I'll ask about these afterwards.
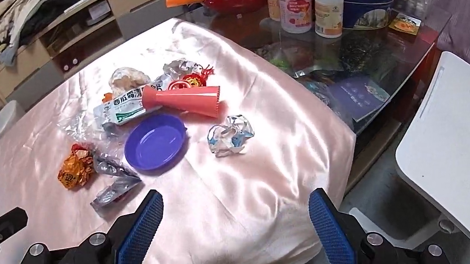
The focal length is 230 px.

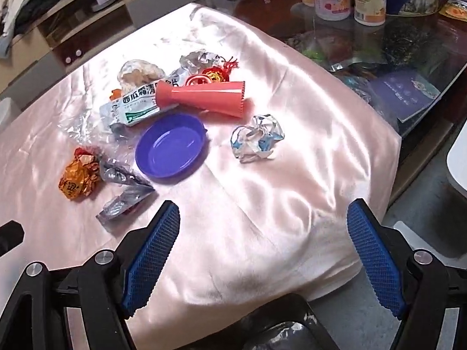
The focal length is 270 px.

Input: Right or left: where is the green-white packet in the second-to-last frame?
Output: left
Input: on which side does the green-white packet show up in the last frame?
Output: left
